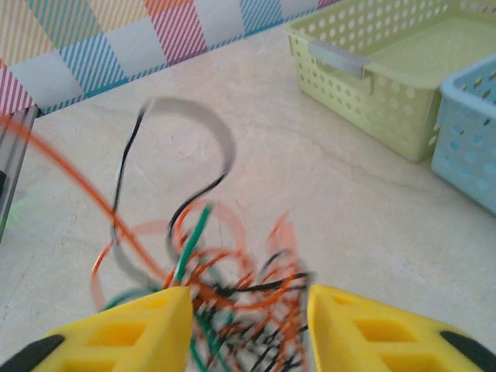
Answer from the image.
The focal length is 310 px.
The blue basket at (463, 160) would linger in the frame longest under a pan in which direction, right or left? Return JSON. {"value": "right"}
Should a person facing the camera turn left to look at the blue basket at (463, 160)? Return JSON. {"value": "yes"}
